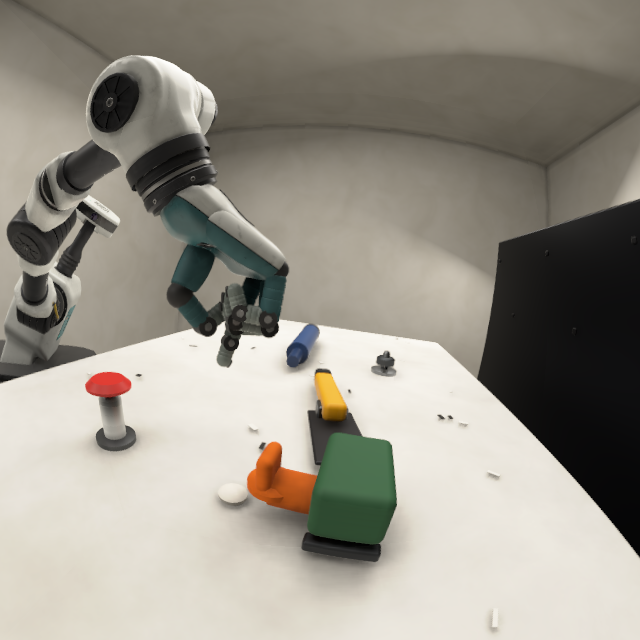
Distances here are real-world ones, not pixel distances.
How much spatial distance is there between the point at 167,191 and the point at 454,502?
0.374 metres

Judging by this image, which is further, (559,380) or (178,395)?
(559,380)

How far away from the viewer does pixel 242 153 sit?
236.1 cm

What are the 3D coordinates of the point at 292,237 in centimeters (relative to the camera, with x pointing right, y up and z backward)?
(-23.3, 69.9, -237.9)

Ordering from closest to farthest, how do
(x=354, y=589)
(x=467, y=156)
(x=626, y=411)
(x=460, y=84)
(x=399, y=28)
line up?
(x=354, y=589), (x=626, y=411), (x=399, y=28), (x=460, y=84), (x=467, y=156)

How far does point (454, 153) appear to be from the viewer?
80.39 inches

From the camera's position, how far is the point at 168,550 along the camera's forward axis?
148 mm

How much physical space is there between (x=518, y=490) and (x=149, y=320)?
2.647m

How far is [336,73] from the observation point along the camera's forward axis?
142.7 centimetres

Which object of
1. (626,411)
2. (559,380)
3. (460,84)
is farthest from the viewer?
(460,84)

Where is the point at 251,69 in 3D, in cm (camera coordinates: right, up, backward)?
(-46.5, 170.0, -140.8)

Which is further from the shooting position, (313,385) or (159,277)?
(159,277)

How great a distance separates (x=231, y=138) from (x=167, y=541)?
3.035 meters

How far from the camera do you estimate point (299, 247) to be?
237.9 cm

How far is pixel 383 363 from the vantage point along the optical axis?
2.192 ft

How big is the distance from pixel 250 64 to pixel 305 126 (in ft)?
3.097

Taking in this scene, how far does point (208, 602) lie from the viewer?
0.113 m

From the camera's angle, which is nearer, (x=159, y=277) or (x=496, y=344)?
(x=496, y=344)

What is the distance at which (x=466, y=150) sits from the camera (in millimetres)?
2016

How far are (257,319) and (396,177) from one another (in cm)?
239.6

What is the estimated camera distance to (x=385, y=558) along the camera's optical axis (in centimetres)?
17.2

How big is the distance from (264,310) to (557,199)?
281.7 cm

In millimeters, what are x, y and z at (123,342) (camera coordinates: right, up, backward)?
(-1568, -179, -1940)
